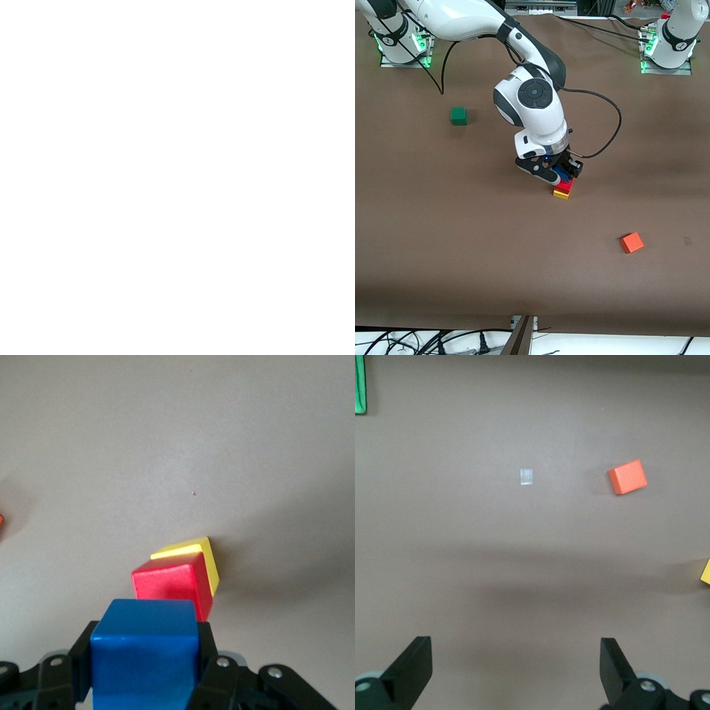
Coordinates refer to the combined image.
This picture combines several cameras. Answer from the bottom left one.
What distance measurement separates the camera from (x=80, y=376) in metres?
0.306

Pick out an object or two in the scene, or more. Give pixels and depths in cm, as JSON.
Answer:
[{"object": "blue cube", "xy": [146, 654], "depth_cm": 12.0}]

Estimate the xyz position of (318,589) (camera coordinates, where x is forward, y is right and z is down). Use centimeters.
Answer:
(27.7, 13.5, 5.5)

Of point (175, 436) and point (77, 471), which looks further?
point (77, 471)

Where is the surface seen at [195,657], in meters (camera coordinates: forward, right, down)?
(0.121, 0.007, 0.053)

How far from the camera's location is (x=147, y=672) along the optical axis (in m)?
0.120

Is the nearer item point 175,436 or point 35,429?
point 175,436

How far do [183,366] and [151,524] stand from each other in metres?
0.160

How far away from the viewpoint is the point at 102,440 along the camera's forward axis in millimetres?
309

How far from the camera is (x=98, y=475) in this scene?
12.41 inches

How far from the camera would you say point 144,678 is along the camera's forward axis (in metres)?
0.120

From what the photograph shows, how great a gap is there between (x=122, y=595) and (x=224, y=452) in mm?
191

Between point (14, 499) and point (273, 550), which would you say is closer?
point (273, 550)

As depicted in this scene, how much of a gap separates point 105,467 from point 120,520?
6.1 cm

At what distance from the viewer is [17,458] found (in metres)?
0.337

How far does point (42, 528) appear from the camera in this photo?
0.342 meters

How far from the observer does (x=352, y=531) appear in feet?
0.865

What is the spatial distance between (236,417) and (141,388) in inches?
4.03
